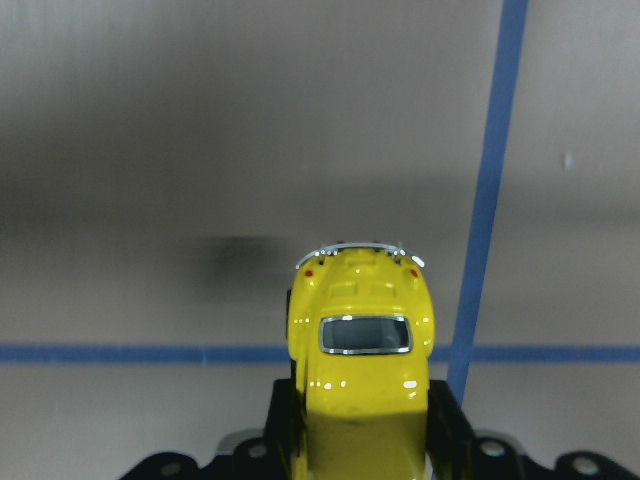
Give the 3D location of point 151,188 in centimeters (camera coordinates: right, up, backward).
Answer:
(-7.0, 2.1, -18.8)

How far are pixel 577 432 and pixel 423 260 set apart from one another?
140mm

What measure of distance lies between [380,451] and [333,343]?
0.103 feet

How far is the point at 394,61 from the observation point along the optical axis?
179 mm

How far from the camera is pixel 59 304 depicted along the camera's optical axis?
0.202 metres

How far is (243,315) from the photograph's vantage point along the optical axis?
8.28 inches

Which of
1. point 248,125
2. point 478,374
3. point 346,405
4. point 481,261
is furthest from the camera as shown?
point 478,374

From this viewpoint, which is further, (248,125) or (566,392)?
(566,392)

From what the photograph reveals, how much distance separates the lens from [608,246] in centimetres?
21.4

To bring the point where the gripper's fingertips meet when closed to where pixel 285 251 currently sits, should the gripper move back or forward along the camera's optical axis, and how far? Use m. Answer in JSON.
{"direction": "forward", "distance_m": 0.041}

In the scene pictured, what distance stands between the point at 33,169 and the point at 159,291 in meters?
0.069

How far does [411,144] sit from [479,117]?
30 millimetres

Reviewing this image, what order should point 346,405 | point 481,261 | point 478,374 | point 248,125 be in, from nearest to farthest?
point 346,405 → point 248,125 → point 481,261 → point 478,374

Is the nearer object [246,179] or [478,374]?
[246,179]

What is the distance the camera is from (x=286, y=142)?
0.186 meters

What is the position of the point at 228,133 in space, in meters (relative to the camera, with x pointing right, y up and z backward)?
(-0.038, 0.042, -0.183)

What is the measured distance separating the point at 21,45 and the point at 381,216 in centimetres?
15.1

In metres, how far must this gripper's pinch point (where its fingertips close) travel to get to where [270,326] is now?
0.067

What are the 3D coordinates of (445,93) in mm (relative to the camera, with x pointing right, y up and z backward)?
(48, 58, -185)

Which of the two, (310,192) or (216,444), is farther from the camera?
(216,444)

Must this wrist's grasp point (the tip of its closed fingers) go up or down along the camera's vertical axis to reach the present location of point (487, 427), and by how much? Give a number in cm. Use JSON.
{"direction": "down", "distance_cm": 4.1}

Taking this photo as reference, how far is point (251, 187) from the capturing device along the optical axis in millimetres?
191

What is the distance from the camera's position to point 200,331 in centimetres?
21.1

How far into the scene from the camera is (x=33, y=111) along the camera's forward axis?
6.88 inches

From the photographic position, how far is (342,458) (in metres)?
0.125

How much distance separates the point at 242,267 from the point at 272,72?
8.2cm

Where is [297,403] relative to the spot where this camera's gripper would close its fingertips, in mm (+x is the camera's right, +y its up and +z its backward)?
(-20, 9, 22)
